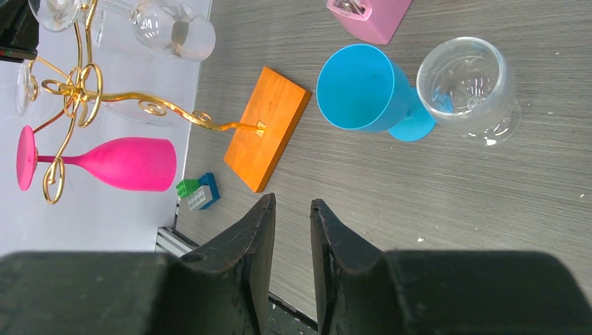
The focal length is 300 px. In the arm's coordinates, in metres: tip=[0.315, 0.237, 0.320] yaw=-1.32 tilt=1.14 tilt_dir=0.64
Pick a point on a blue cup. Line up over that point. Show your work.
Blue cup: pixel (368, 101)
Spot straight below the gripper: (446, 203)
Gap right in the image ≈ -0.062 m
Gap up in the image ≈ 0.123 m
Image right, in the arm's axes = (cos(yaw), sin(yaw)) = (cos(-1.32), sin(-1.32)) = (0.248, -0.969)
Image up, in the arm's axes = (-sin(yaw), cos(yaw)) = (0.969, 0.248)
Move = gap right · image right + gap up · image up = -0.062 · (0.248, -0.969) + 0.123 · (0.969, 0.248) = (0.104, 0.091) m
Goal = tip + move = (0.315, 0.237) + (0.104, 0.091) = (0.419, 0.328) m
Distance to move = √(0.104² + 0.091²) = 0.138 m
Lined up to begin with (within 0.02 m)? 0.138 ≥ 0.02, so no
